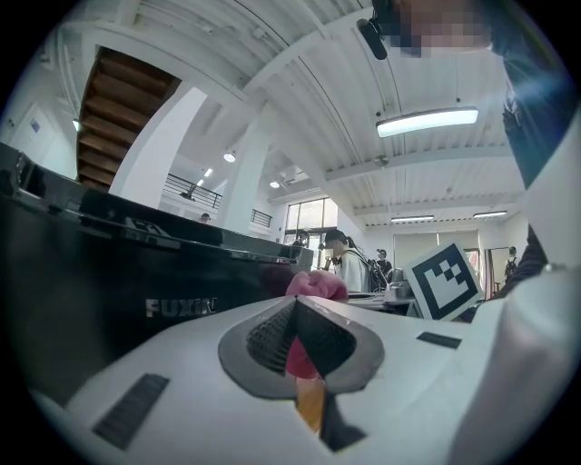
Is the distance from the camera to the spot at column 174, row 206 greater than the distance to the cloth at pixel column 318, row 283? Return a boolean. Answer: True
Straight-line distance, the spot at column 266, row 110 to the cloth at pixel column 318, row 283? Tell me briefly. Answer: 1.87 metres or so.
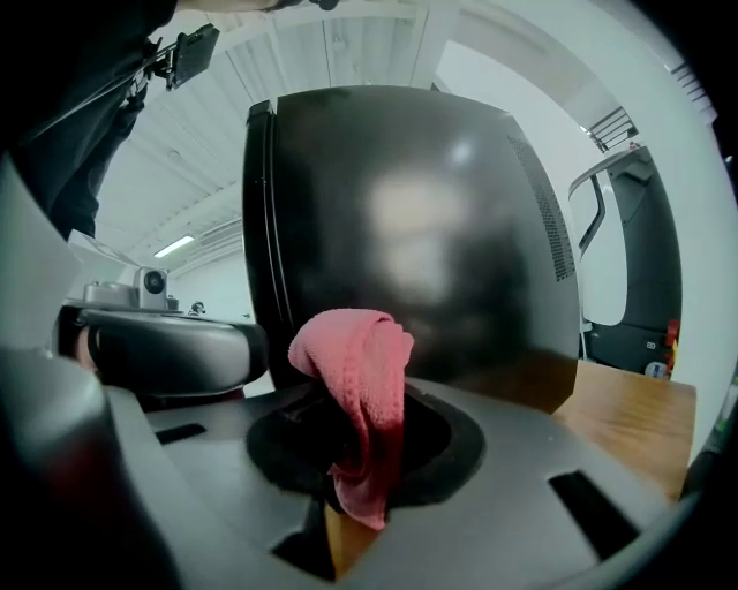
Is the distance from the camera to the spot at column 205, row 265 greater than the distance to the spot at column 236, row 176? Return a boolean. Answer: True
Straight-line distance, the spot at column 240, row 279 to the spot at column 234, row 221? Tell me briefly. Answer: 1.34 metres or so.
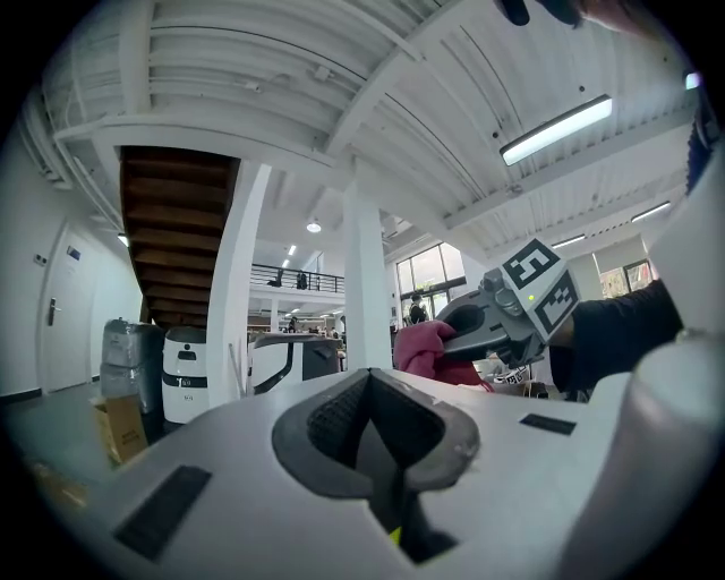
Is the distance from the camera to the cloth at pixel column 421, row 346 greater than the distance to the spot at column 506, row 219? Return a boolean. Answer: False
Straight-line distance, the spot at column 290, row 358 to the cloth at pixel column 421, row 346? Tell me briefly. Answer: 1.26 metres or so.
